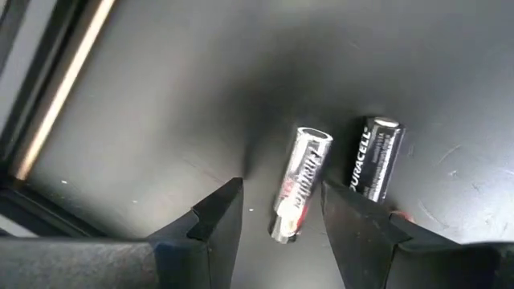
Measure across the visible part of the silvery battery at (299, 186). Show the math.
Real size ≈ 1.3 cm
Edges: (283, 180), (311, 191)
Size in the image = √((311 - 283)² + (191 - 180)²) = 30 px
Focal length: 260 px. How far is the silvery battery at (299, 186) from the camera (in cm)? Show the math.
Depth = focal length × real size / size in the image = 260 × 1.3 / 30 = 11.3 cm
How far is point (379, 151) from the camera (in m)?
0.097
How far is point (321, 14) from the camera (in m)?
0.097
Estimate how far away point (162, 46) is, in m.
0.103
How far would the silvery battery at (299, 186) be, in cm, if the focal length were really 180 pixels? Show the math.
Depth = focal length × real size / size in the image = 180 × 1.3 / 30 = 7.8 cm
